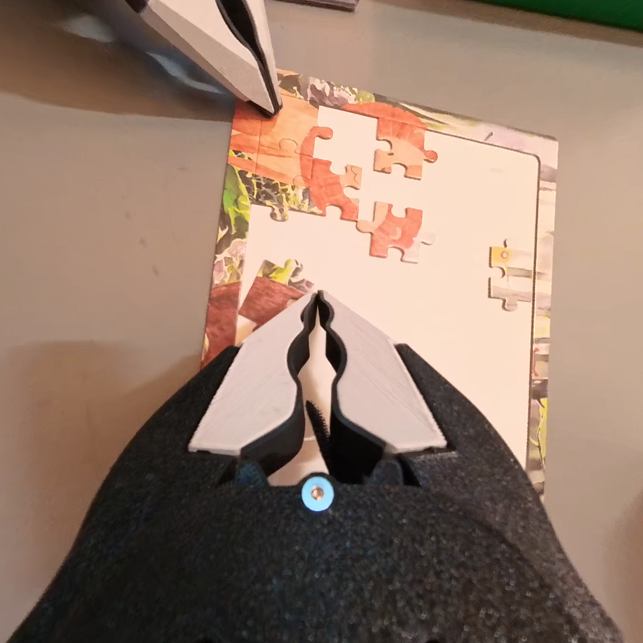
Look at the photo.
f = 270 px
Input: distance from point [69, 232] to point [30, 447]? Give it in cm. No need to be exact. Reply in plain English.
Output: Looks like 11 cm.
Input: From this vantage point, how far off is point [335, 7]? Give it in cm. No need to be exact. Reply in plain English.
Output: The camera is 17 cm from point [335, 7].
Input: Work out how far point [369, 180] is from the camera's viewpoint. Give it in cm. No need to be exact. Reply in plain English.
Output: It's 17 cm away.
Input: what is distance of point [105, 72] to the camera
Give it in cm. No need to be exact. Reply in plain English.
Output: Looks like 14 cm.
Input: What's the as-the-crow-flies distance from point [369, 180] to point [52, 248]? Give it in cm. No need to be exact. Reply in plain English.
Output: Straight line: 18 cm.
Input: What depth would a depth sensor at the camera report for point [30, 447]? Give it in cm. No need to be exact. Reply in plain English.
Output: Its depth is about 13 cm.
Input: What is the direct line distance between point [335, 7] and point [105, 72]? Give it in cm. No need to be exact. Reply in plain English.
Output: Approximately 14 cm.
